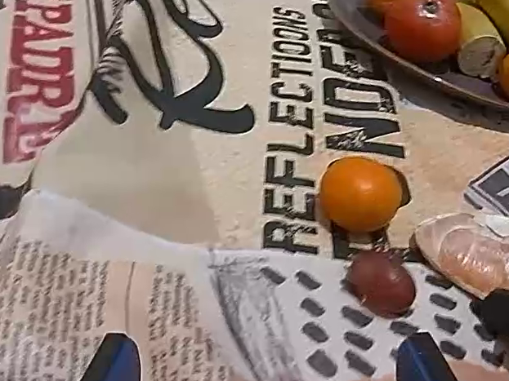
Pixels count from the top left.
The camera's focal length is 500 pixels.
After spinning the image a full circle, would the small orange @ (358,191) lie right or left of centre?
right

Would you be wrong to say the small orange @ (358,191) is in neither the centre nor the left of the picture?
no

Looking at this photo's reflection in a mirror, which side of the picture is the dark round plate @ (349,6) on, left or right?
left

